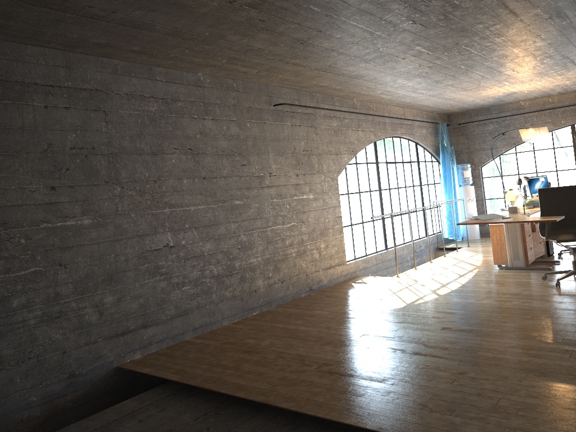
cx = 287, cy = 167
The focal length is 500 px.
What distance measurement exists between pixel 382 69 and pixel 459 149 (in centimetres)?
514

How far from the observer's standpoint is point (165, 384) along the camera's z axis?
12.0ft

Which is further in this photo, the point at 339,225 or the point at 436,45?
the point at 339,225

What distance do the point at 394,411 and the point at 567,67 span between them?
18.2 feet

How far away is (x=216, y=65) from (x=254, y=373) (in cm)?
277

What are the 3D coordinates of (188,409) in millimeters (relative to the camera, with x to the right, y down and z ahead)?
(-637, 1544, 3168)

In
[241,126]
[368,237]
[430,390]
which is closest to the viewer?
[430,390]

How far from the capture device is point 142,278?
4.23 meters

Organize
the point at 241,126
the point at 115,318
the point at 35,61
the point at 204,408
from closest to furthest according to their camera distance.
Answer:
the point at 204,408
the point at 35,61
the point at 115,318
the point at 241,126

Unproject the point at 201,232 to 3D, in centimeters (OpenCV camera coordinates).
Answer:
(-84, 62, 478)

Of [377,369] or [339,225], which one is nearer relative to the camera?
[377,369]

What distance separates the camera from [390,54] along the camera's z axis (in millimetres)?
4989

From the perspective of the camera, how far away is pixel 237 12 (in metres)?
3.46

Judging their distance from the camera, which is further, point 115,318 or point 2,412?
point 115,318

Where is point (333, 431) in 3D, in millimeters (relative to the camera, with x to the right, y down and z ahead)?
(249, 1432, 2694)

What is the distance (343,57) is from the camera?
193 inches

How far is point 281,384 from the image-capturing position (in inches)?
127

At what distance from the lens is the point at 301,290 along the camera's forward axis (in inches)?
232

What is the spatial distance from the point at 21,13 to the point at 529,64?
18.2 ft

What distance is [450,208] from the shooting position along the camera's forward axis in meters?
9.16

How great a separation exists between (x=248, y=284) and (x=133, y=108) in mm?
2161

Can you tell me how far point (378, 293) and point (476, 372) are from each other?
2.55 meters

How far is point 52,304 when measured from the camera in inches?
143
